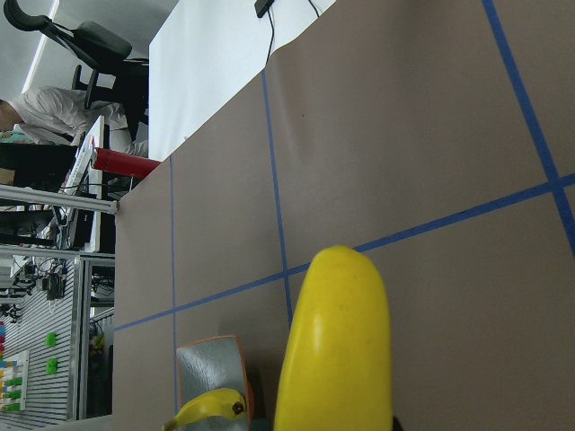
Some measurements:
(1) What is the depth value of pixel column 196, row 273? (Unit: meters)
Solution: 0.899 m.
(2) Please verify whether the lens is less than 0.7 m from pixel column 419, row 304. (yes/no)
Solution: Yes.
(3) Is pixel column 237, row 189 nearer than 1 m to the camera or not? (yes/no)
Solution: Yes.
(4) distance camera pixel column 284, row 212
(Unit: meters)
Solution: 0.696 m.
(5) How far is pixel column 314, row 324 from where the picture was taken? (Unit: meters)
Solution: 0.146 m.
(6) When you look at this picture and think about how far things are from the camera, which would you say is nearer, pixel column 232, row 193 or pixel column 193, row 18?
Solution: Pixel column 232, row 193.
